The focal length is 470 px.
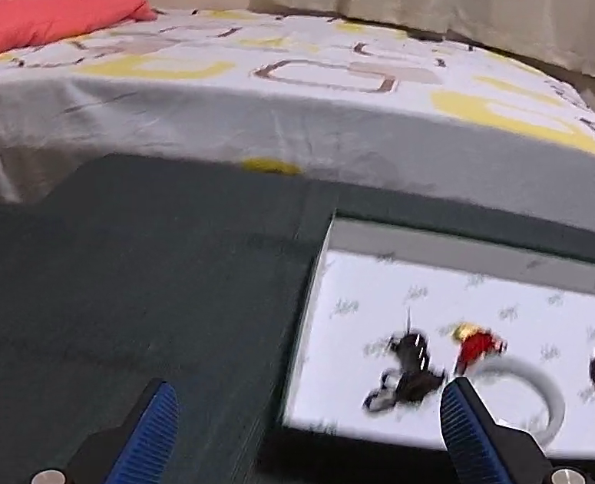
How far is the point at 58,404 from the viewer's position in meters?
0.223

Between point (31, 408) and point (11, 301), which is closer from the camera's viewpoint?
point (31, 408)

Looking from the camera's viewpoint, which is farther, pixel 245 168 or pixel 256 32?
pixel 256 32

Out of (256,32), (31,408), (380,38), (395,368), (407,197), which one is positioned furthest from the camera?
(380,38)

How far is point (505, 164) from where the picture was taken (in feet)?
1.752

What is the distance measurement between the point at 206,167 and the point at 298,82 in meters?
0.199

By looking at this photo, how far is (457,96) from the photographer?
67.9 centimetres

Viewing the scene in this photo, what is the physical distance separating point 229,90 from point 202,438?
1.563 ft

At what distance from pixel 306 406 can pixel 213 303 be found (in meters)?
0.103

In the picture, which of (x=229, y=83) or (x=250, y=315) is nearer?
(x=250, y=315)

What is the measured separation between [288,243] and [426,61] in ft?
2.776

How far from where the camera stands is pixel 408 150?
0.554m

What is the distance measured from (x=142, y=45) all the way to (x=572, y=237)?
0.896 m

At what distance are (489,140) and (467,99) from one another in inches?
6.79

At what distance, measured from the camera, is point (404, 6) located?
65.16 inches

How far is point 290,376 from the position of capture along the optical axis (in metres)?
0.224

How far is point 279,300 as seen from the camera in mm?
322

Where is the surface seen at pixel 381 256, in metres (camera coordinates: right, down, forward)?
(0.067, 0.012, 0.376)

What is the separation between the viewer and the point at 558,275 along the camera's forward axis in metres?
0.356

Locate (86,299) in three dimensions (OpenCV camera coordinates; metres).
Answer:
(-0.145, 0.038, 0.300)

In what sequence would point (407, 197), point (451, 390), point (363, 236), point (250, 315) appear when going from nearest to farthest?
point (451, 390), point (250, 315), point (363, 236), point (407, 197)

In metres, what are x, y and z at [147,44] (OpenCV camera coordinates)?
(-0.329, -0.433, 0.939)

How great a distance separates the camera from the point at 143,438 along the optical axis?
92 millimetres
